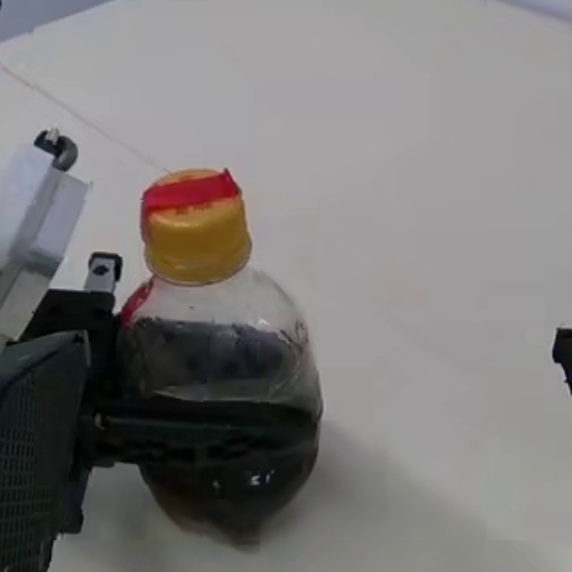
How about the yellow-and-red cap, does it exceed 4 centimetres across?
No.
Quick one: depth of the yellow-and-red cap? Say it as you would aloud.
Nineteen centimetres.
Checking: how far is the dark drink from my camera right now? Say it as you would aloud.
Twenty-four centimetres.
